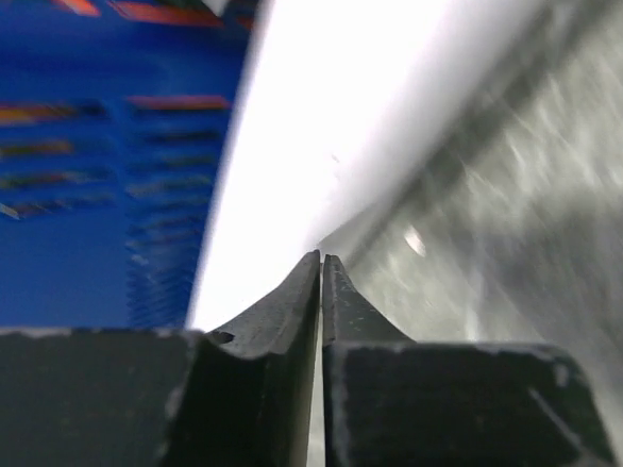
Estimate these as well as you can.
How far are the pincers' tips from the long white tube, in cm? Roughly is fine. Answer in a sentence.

The Euclidean distance from the gripper fingertips to the long white tube is 8 cm.

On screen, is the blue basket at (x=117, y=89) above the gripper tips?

Yes.

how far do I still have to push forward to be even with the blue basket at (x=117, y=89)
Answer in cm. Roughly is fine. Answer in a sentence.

Along the tool axis, the blue basket sits beyond the tool tip by 3 cm.

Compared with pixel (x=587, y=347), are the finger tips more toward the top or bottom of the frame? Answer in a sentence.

The finger tips are closer to the top edge than pixel (x=587, y=347).

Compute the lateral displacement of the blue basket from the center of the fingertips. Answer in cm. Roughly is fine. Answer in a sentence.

Centering the tool tip on the blue basket calls for a sideways translation of 7 cm to the left.

